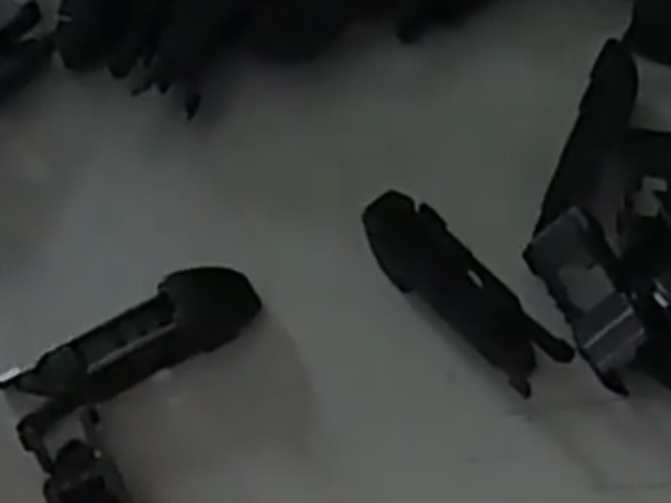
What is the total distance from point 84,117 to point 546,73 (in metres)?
0.15

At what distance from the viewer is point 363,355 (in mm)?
324

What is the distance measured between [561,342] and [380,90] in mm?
112

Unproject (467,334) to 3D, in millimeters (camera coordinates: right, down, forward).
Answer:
(38, 24, 323)

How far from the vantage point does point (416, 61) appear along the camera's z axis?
38.6 centimetres

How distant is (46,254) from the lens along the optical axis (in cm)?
35.4

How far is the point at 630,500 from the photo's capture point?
30.2cm

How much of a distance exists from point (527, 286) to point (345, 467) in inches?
2.89

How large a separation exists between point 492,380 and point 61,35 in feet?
0.58

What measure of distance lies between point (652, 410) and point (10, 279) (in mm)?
191

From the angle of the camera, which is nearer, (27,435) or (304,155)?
(27,435)

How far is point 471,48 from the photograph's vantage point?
390 mm

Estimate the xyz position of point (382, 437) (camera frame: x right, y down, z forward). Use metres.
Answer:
(0.013, 0.051, 0.312)

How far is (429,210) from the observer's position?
336mm

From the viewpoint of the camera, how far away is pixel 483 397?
316mm

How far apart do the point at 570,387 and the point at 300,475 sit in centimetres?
7.9

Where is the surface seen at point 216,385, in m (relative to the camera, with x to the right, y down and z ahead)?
(-0.033, 0.038, 0.324)

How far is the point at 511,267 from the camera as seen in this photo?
32.9cm

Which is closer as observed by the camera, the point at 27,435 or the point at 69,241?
the point at 27,435

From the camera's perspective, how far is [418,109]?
0.37 m
